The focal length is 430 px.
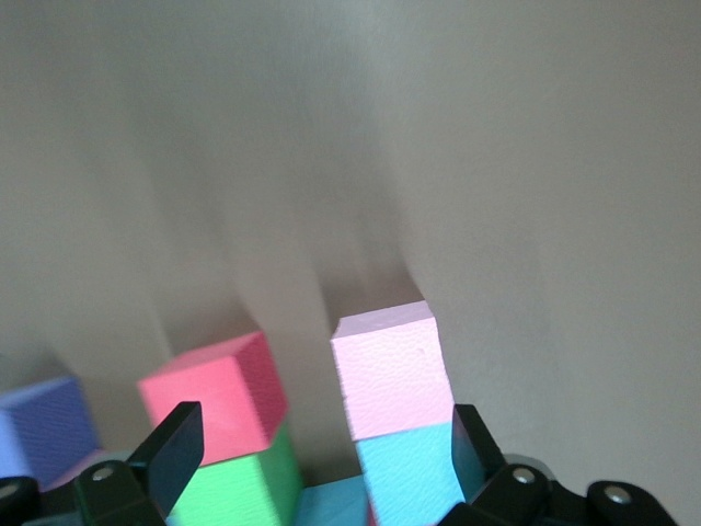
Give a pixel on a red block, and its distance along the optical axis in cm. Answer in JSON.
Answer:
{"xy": [214, 389], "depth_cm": 24.9}

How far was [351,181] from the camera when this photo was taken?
28.7 centimetres

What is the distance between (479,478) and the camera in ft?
0.385

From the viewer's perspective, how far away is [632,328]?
28.3 cm

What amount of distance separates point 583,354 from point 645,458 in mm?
86

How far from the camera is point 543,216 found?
0.921ft

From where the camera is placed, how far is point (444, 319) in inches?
11.49

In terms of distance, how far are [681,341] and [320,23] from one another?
1.053 feet

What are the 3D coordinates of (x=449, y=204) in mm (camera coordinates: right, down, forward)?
(64, -42, 284)

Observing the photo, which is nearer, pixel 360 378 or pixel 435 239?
pixel 360 378

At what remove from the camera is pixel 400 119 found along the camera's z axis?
0.922 ft

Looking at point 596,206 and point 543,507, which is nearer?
point 543,507

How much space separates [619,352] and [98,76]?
0.406m

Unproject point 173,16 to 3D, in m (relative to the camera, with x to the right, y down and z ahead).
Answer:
(-0.122, -0.170, 0.285)

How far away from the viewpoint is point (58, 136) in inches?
11.76

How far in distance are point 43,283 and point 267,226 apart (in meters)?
0.175

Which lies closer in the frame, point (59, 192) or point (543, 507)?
point (543, 507)

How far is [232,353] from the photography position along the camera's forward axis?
0.829ft
